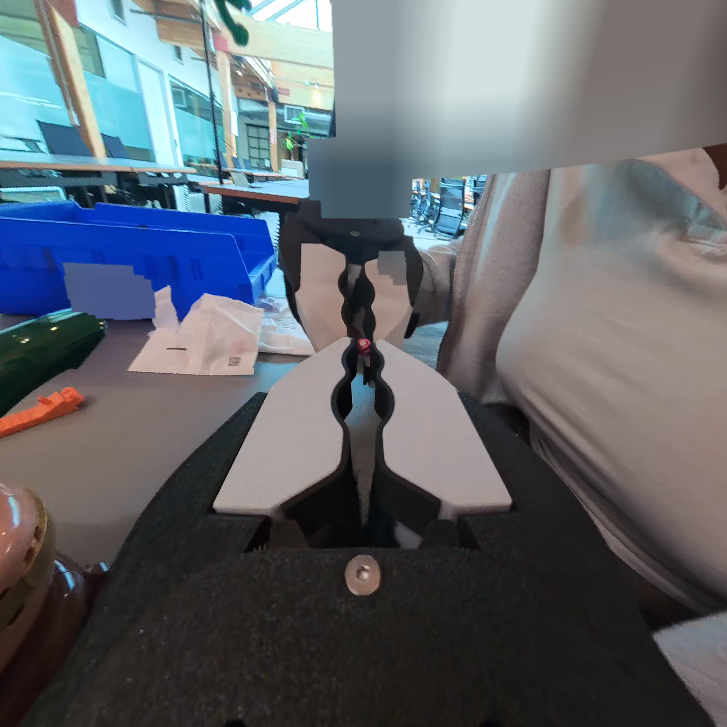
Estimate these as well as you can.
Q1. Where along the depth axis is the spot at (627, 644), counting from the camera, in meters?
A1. 0.045

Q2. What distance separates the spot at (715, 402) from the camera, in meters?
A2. 0.129

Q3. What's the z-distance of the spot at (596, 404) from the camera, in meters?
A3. 0.172

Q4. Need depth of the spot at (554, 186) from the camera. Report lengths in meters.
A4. 0.222

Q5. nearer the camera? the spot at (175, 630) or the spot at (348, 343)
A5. spot at (175, 630)

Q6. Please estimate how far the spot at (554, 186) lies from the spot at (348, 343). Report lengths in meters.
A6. 0.215

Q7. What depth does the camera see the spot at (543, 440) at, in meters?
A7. 0.248

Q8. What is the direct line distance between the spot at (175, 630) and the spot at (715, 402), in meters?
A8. 0.197

